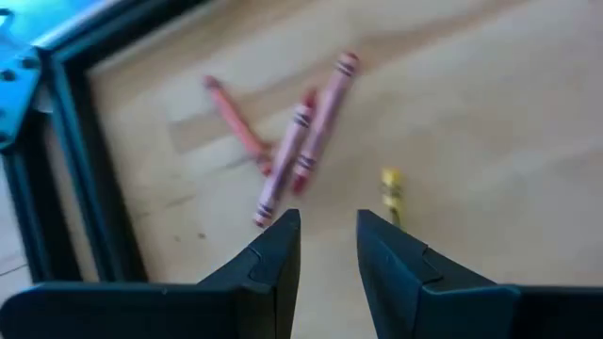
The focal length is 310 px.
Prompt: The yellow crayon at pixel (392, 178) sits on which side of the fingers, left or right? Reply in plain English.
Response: For alignment with the yellow crayon at pixel (392, 178), the direction of travel is right.

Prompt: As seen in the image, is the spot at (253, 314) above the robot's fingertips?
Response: No.

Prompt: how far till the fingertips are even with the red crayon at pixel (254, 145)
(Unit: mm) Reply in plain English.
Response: Depth-wise, along the approach, the red crayon at pixel (254, 145) lies in front of the fingers by 96 mm.

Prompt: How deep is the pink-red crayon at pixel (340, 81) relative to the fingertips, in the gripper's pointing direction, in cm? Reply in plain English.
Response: The forward offset of the pink-red crayon at pixel (340, 81) from the gripper's fingertips along the gripper's axis is 10.0 cm.

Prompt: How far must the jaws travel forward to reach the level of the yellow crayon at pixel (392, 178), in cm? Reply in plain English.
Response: The yellow crayon at pixel (392, 178) lies ahead of the gripper tips, along the gripper axis, by 7.0 cm.

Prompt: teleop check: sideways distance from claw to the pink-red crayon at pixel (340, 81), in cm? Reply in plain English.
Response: The lateral move that lines the hand up with the pink-red crayon at pixel (340, 81) is 1.2 cm right.

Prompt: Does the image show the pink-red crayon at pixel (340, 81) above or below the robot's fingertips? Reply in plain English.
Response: The pink-red crayon at pixel (340, 81) appears above the robot's fingertips in the image.

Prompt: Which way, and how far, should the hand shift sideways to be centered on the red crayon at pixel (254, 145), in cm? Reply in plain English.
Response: Measured left/right from the fingertips, the red crayon at pixel (254, 145) sits 4.2 cm left.

